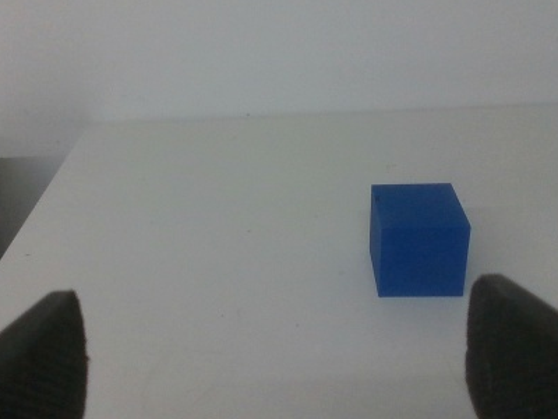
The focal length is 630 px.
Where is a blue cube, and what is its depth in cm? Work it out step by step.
Location: (420, 229)
Edges: (418, 185), (421, 295)
Size in the image = √((421 - 418)² + (295 - 185)²) = 110 px
Actual size ≈ 6.8 cm
Distance = focal length · actual size / size in the image = 630 · 6.8 / 110 = 38.9 cm
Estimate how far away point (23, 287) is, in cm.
42.3
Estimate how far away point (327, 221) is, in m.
0.470
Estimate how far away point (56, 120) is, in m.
0.664
